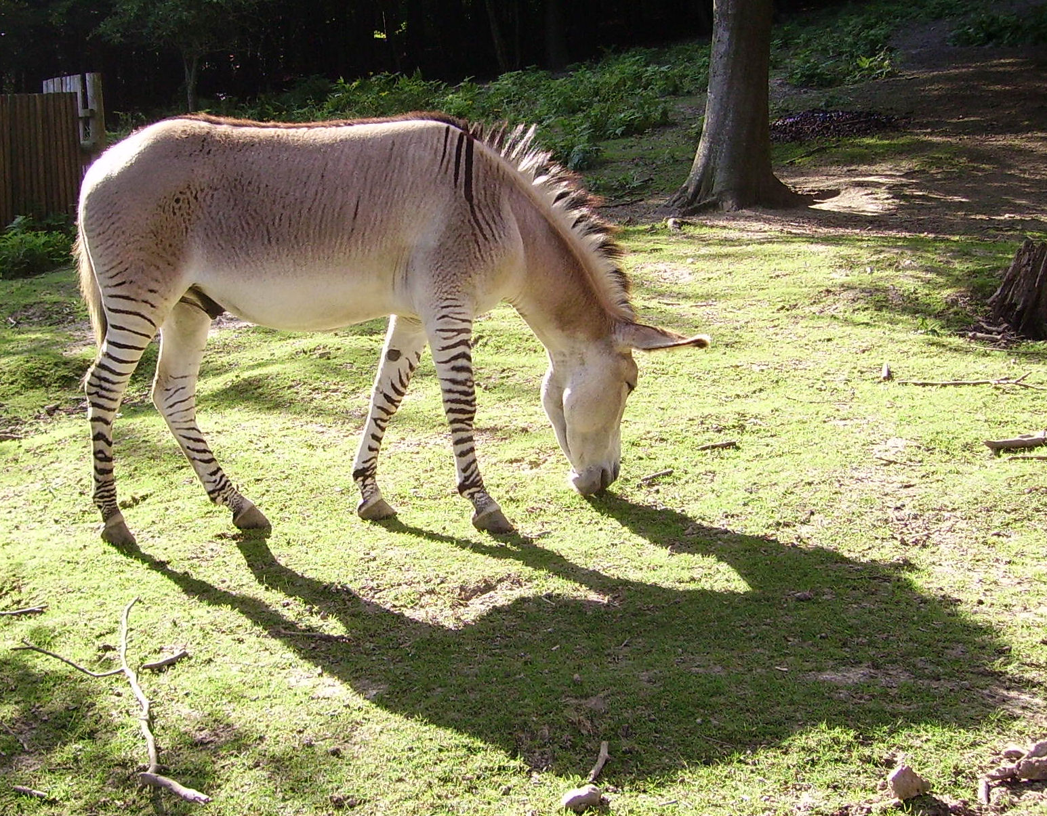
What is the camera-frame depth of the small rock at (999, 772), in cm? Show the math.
Edge pixels: (985, 776), (1016, 770)
Real span across the view ≈ 12.4 cm
Span in the image = sqrt((1016 - 985)^2 + (776 - 770)^2) = 32 px
Focal length ≈ 910 px
Distance from the camera = focal length * real span / span in the image = 910 * 12.4 / 32 = 352.6 cm
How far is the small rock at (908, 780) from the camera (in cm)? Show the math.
Edge pixels: (887, 785), (930, 785)
Real span across the view ≈ 16.1 cm
Span in the image = 930 - 887 = 43 px
Distance from the camera = focal length * real span / span in the image = 910 * 16.1 / 43 = 340.7 cm
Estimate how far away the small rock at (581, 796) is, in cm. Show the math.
Edge pixels: (562, 806), (601, 791)
Real span across the view ≈ 16.0 cm
Span in the image = sqrt((601 - 562)^2 + (806 - 791)^2) = 42 px
Distance from the camera = focal length * real span / span in the image = 910 * 16.0 / 42 = 346.7 cm
